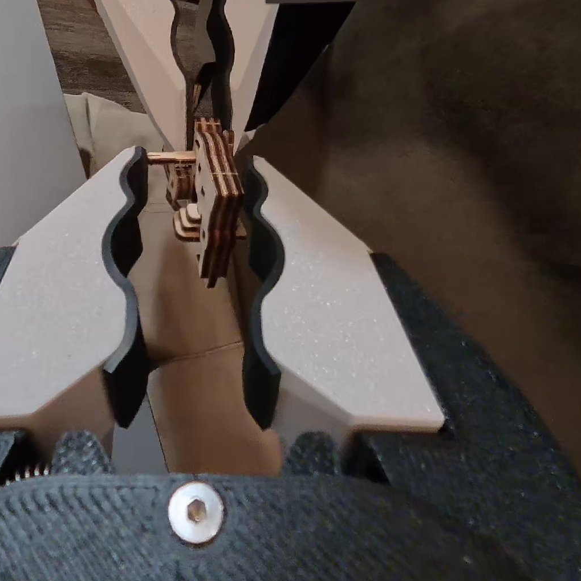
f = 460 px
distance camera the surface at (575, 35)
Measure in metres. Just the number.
0.199
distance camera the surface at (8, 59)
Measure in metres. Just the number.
0.197
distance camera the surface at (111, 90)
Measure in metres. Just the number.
1.184
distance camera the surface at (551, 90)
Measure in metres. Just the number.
0.207
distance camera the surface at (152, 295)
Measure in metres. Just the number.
0.277
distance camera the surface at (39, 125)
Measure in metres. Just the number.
0.193
